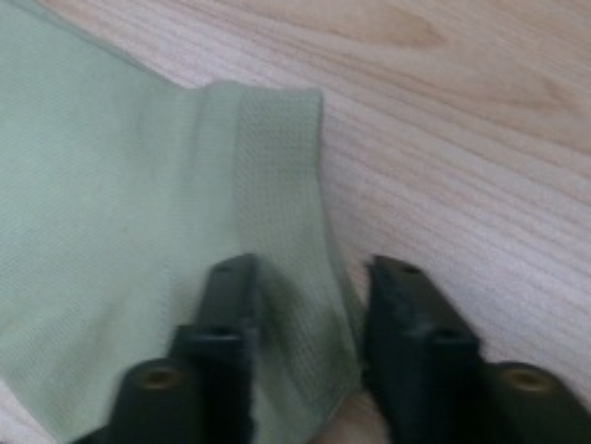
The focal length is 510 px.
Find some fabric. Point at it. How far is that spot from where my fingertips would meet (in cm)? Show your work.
Where the fingertips would meet: pixel (302, 305), depth: about 11.2 cm
Fabric: pixel (22, 189), depth: about 12.9 cm
Forward = object depth - fingertip depth = 12.9 - 11.2 = 1.7 cm
Right of the fingertips: about -7.0 cm
Down from the fingertips: about -2.9 cm
Total distance = sqrt(forward^2 + right^2 + down^2) = sqrt(1.7^2 + (-7.0)^2 + (-2.9)^2) = 7.8 cm
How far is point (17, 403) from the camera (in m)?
0.121
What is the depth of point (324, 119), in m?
0.131
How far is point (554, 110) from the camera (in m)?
0.131
